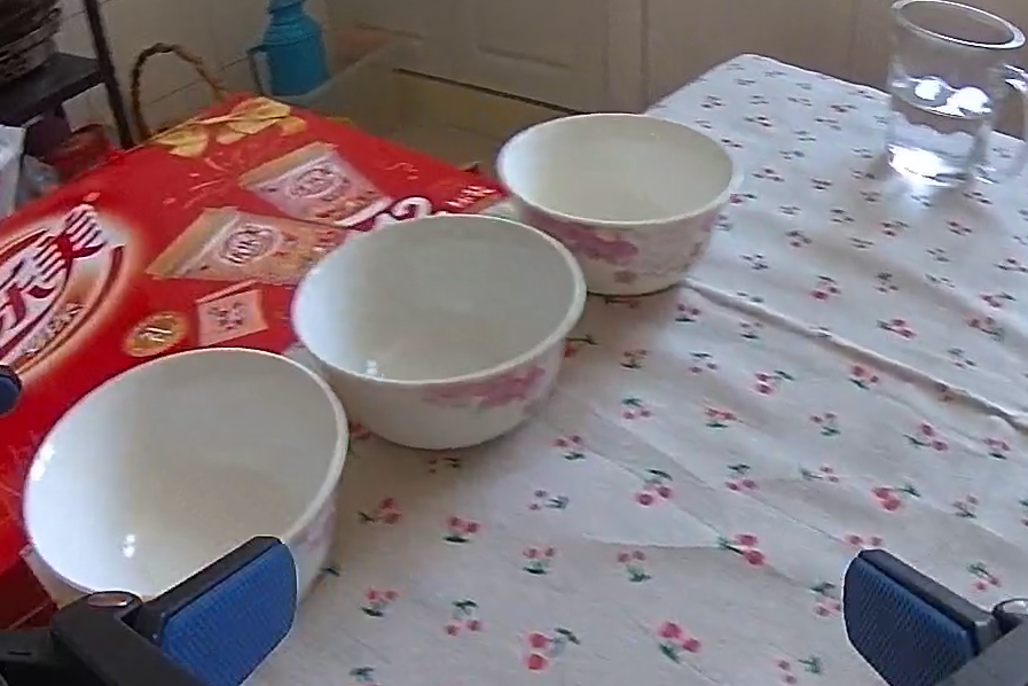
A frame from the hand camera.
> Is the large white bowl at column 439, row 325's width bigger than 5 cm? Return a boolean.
True
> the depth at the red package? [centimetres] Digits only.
49.6
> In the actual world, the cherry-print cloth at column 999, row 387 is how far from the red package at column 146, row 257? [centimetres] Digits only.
49.2
